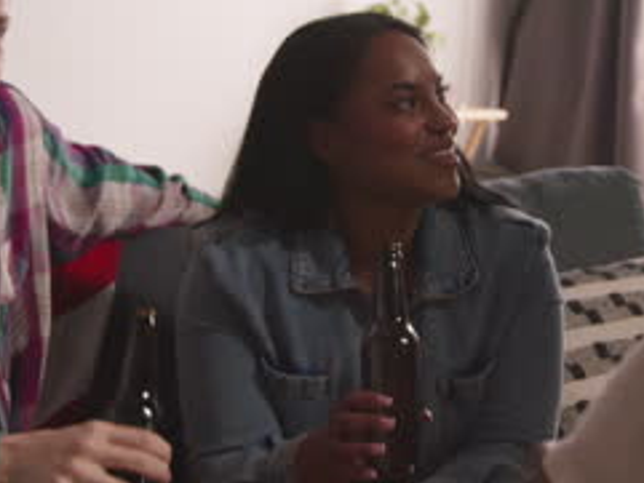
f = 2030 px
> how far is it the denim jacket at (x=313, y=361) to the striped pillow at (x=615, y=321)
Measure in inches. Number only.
20.8
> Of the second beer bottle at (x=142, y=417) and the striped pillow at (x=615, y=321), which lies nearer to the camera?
second beer bottle
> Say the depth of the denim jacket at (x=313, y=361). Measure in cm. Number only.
219.3
